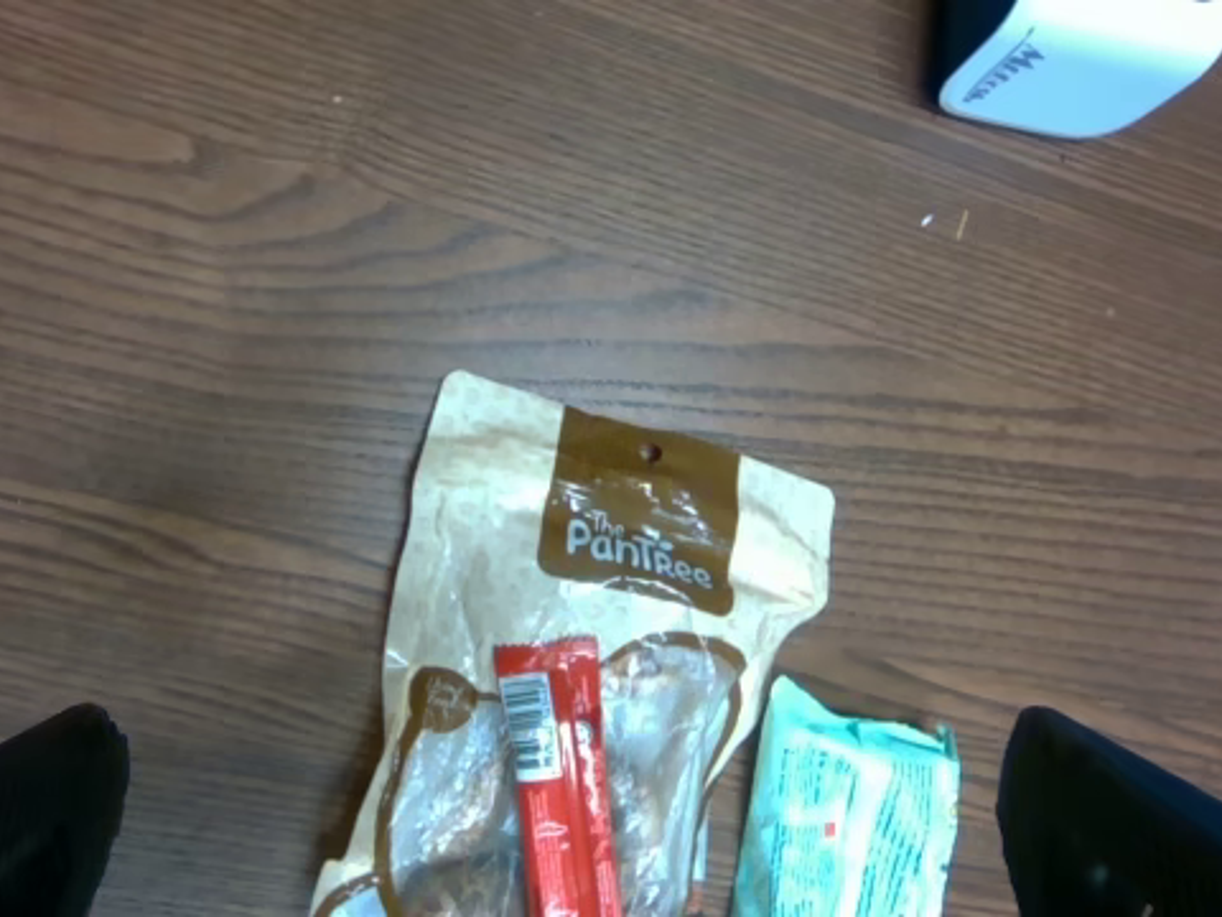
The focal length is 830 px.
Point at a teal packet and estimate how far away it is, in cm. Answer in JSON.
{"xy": [851, 811], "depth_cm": 28.8}
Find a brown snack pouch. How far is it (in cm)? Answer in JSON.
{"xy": [604, 531], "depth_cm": 27.3}
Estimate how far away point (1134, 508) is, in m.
0.353
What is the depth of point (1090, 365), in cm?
35.0
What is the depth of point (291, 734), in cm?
27.2
